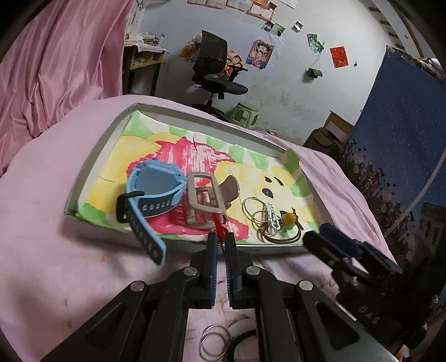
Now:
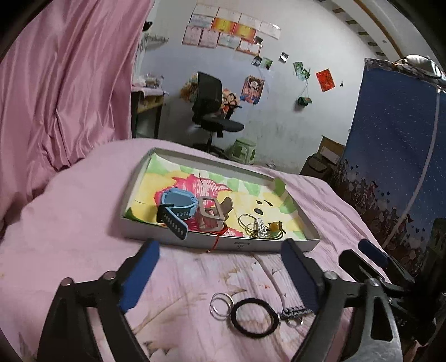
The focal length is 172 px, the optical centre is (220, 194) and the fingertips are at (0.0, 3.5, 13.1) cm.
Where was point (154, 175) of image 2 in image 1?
[133, 138]
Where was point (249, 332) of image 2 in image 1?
out of view
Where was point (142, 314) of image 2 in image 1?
out of view
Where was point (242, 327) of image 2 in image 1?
out of view
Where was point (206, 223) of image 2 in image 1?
[198, 214]
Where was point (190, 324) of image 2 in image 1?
out of view
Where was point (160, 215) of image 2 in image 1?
[122, 212]
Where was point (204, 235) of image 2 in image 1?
[190, 244]
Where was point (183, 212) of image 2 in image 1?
[161, 203]
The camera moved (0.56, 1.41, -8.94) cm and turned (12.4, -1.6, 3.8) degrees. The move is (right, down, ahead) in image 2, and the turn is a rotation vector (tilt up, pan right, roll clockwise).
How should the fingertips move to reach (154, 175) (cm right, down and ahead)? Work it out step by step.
Match in image 1: (133, 138)
Lens distortion: too large to triangulate
Depth by eye ≈ 32.7 cm
Right of the camera ≈ -13.2 cm
Down from the camera ≈ -3.8 cm
From the fingertips = (right, down, depth) − fingertips = (-13.2, -3.8, 32.7) − (0.0, 3.5, 13.1) = (-13.2, -7.3, 19.6) cm
Between the fingers? no
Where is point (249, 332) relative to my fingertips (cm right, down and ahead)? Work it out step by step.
Match in image 1: out of view, so can't triangulate
Depth by eye ≈ 13.2 cm
Right of the camera ≈ 3.0 cm
Down from the camera ≈ 14.3 cm
From the fingertips = (right, down, depth) − fingertips = (3.0, 14.3, 13.2) − (0.0, 3.5, 13.1) = (3.0, 10.8, 0.1) cm
Between the fingers? no
